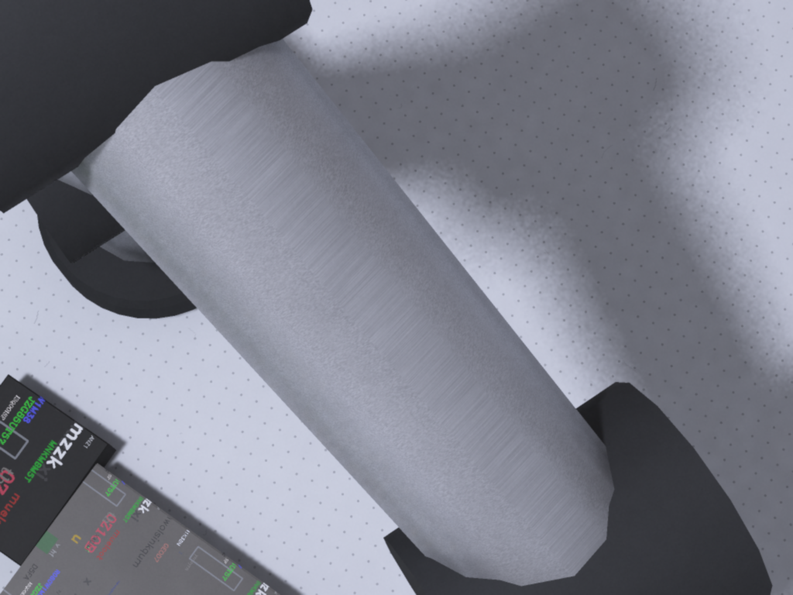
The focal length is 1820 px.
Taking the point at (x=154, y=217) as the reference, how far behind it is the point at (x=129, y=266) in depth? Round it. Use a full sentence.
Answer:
Subtracting the depth of the point at (x=154, y=217) from that of the point at (x=129, y=266) gives 50 centimetres.
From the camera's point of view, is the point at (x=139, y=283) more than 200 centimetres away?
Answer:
nope
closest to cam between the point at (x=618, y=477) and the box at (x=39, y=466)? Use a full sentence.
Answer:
Looking at the point at (x=618, y=477) and the box at (x=39, y=466), the camera sits closer to the point at (x=618, y=477).
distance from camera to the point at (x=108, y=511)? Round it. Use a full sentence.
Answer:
In this image, the depth of the point at (x=108, y=511) is roughly 100 centimetres.
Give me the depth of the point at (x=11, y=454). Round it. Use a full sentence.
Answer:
In camera coordinates, the point at (x=11, y=454) has a depth of 101 centimetres.
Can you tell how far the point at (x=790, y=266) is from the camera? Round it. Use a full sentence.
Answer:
From where the picture was taken, the point at (x=790, y=266) is about 106 centimetres away.
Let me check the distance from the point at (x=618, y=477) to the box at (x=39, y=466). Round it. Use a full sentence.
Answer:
A string stretched from the point at (x=618, y=477) to the box at (x=39, y=466) would measure 48 centimetres.
